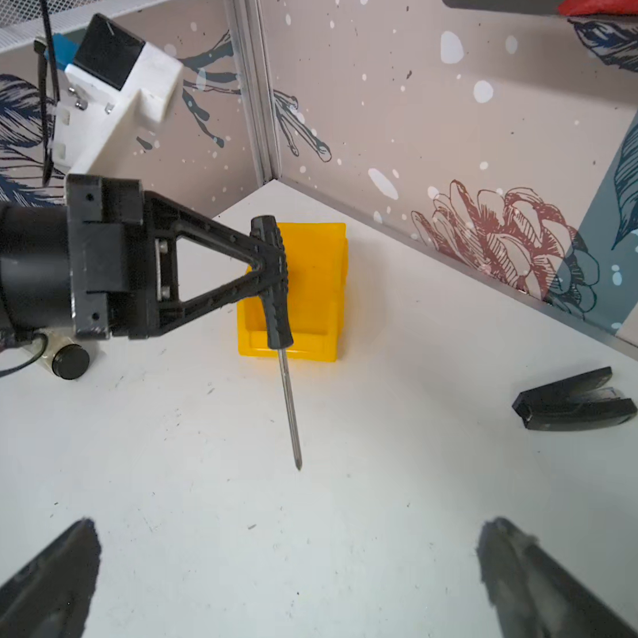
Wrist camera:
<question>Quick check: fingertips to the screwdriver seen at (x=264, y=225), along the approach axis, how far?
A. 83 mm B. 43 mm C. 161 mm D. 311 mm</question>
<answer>C</answer>
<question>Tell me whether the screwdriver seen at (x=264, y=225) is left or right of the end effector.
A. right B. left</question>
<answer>B</answer>
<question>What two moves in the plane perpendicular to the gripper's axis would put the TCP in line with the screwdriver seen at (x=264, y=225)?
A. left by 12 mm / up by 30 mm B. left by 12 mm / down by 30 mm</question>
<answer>A</answer>
